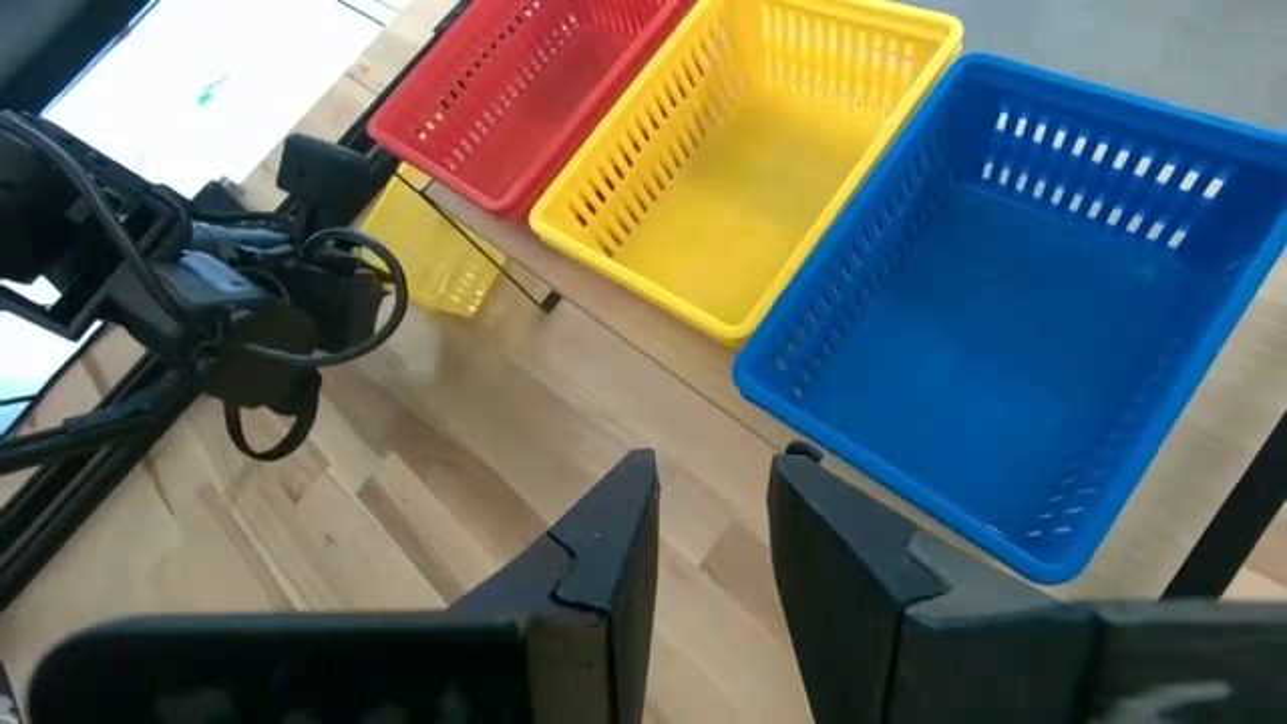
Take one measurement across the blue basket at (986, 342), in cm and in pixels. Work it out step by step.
Actual size ~ 11.3 cm
Edges: (871, 176), (1195, 383)
Apparent size = sqrt((1195 - 871)**2 + (383 - 176)**2) = 384 px
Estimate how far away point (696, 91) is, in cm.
30.6
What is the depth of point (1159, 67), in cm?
28.6
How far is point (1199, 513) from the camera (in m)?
0.214
